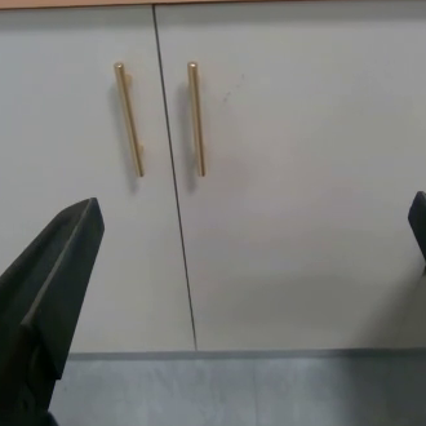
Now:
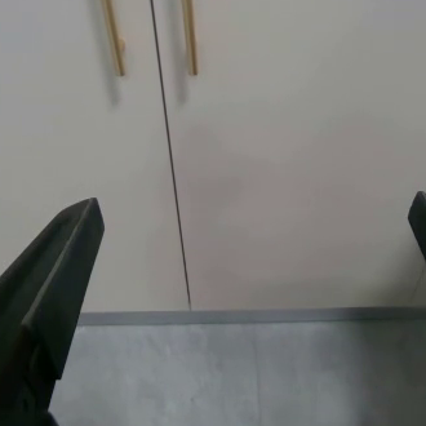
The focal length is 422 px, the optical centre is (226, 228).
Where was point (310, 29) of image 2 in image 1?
[301, 136]
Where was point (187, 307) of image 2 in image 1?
[193, 347]
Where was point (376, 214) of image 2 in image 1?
[361, 275]
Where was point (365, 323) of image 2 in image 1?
[355, 359]
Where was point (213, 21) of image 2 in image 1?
[219, 131]
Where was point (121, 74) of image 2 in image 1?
[141, 174]
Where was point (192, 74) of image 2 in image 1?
[201, 175]
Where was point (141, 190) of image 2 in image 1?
[154, 257]
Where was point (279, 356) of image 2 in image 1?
[276, 390]
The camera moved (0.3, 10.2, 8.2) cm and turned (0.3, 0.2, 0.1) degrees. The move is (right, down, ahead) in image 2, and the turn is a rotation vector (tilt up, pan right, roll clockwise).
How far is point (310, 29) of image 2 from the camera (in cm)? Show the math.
Same point in image 1: (301, 136)
Lens distortion: small
Without the rotation = (301, 136) rotated by (-0.3, -0.2, -0.1) degrees = (299, 138)
Shift in y = 138 − 29 = 109 px
Pixels from centre = 138 − 228 = -90 px
Depth = (focal length × move down − pixels from centre × move ahead) / shift = (422 × 10.2 − (-90) × 8.2) / 109 = (4304.4 − (-738)) / 109 = 5042.4 / 109 = 46.3 cm
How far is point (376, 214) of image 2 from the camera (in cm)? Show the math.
Same point in image 1: (361, 275)
Lens distortion: small
Without the rotation = (361, 275) rotated by (-0.3, -0.2, -0.1) degrees = (360, 277)
Shift in y = 277 − 214 = 63 px
Pixels from centre = 277 − 228 = 49 px
Depth = (focal length × move down − pixels from centre × move ahead) / shift = (422 × 10.2 − 49 × 8.2) / 63 = (4304.4 − 401.8) / 63 = 3902.6 / 63 = 61.9 cm
